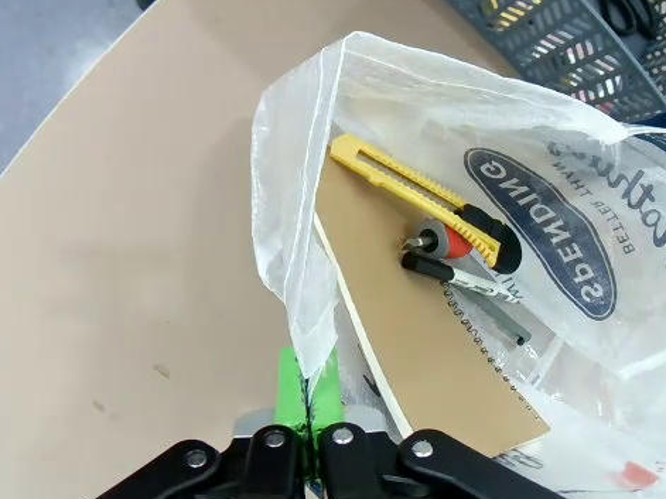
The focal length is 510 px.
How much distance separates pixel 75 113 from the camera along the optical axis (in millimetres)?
336

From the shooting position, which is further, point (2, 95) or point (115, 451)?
point (2, 95)

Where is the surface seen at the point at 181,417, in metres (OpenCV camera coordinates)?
(-0.114, 0.127, 0.363)

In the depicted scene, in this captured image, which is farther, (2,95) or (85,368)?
(2,95)

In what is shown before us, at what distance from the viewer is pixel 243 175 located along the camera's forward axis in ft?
1.190

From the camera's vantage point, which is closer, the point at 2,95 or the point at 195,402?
the point at 195,402

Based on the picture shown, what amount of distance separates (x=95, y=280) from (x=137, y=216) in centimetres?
5.7

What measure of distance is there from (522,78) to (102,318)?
39.2cm

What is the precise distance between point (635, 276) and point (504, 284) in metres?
0.090

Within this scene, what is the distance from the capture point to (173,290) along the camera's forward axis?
0.358 meters

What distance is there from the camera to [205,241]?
0.360 metres

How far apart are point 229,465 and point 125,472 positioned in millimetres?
320

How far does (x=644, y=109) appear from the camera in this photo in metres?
0.329

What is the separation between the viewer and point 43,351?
341 mm

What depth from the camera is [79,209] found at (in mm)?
341

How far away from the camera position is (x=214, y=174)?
359 millimetres

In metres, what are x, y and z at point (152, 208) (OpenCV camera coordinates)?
(-0.130, -0.029, 0.352)
